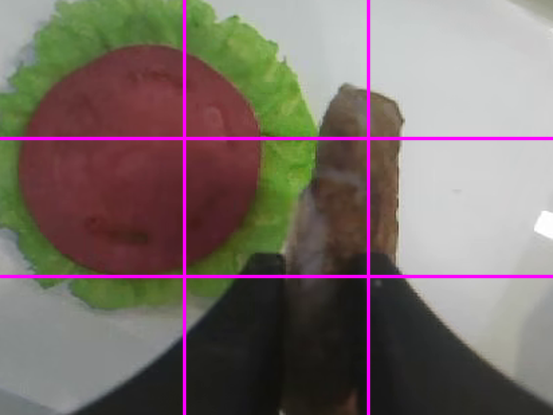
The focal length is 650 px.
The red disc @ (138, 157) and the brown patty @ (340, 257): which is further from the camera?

the red disc

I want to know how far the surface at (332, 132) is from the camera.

128 millimetres

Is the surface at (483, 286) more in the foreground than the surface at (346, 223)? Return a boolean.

false

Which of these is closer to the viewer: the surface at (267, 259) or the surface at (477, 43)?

the surface at (267, 259)

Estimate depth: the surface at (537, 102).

278 millimetres

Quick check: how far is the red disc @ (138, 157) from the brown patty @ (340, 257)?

136 millimetres

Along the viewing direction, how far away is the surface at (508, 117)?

276 millimetres

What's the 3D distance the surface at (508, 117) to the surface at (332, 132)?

175 millimetres

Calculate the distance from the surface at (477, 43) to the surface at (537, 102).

37 millimetres

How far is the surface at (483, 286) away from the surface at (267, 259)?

182 millimetres

